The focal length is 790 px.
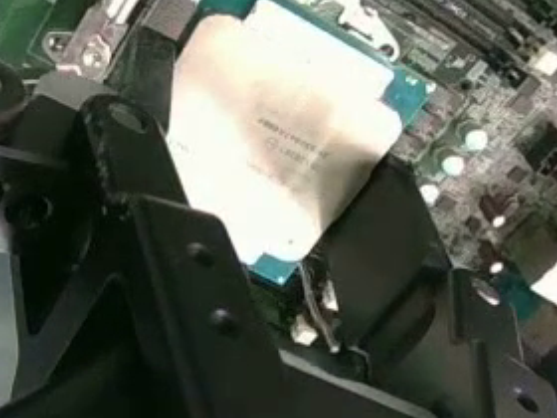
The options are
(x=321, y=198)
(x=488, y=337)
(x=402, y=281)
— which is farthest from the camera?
(x=321, y=198)

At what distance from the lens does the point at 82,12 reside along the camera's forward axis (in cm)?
25.0

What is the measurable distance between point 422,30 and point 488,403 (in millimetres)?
193

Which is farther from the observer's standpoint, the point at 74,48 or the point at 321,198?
the point at 74,48

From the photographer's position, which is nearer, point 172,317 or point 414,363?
point 172,317

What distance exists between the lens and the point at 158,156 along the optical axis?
105 mm

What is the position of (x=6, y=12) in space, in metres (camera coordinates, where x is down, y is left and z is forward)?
(-0.064, 0.088, 0.247)

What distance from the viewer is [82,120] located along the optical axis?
109 mm

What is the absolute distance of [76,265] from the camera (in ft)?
0.330

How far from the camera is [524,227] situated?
314 millimetres

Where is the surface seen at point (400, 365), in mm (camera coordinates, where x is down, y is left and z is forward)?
(23, -18, 118)

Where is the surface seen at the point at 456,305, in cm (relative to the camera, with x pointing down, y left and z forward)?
(1.4, -2.5, 11.7)

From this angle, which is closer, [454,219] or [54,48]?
[54,48]

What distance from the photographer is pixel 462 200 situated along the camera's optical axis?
0.307 m

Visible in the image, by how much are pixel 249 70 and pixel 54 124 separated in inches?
1.56

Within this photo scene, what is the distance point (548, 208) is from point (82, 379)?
0.267 meters

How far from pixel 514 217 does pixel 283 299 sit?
9.5 cm

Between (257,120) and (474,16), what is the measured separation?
5.76 inches

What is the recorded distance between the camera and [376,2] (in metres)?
0.259

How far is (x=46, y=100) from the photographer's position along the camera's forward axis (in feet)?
0.378

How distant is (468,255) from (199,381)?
0.869ft

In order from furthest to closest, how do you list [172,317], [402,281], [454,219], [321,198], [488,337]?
[454,219] > [321,198] > [402,281] > [488,337] > [172,317]

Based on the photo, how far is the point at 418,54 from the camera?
0.890ft
